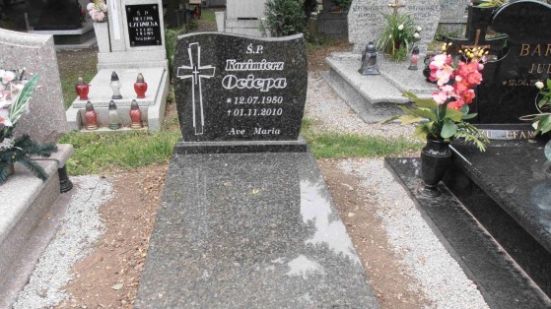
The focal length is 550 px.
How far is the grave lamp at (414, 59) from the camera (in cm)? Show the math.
Endpoints: (417, 46), (412, 70)
True size ≈ 26.6 cm
Size in pixels = √((417 - 412)² + (70 - 46)²) = 25 px
Depth = focal length × true size / size in pixels = 550 × 26.6 / 25 = 585.2 cm
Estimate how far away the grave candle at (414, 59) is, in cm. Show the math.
Endpoints: (416, 46), (412, 70)
True size ≈ 26.9 cm
Size in pixels = √((416 - 412)² + (70 - 46)²) = 24 px
Depth = focal length × true size / size in pixels = 550 × 26.9 / 24 = 616.5 cm
